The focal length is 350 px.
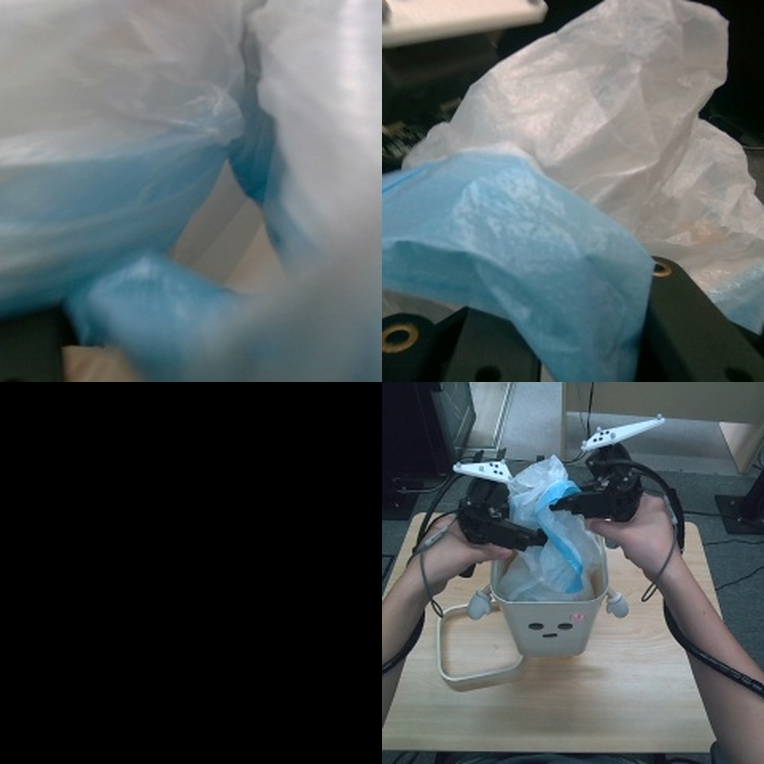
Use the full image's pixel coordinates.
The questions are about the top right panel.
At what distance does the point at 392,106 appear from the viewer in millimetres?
123

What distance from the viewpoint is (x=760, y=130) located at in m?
1.566

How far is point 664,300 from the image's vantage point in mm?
70

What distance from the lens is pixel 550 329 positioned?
61mm

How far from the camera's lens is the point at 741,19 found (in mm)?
1307

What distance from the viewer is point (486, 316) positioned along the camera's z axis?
0.208ft

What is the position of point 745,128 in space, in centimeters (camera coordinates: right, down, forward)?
(73.9, -27.0, 160.4)

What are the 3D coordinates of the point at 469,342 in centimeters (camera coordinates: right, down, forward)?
(-1.7, 2.6, 5.8)

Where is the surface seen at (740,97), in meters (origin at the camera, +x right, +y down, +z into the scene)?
(0.683, -0.383, 1.523)

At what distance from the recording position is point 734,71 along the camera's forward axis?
1461 millimetres

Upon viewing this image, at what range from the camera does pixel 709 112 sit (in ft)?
5.422

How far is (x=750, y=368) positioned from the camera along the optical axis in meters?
0.054
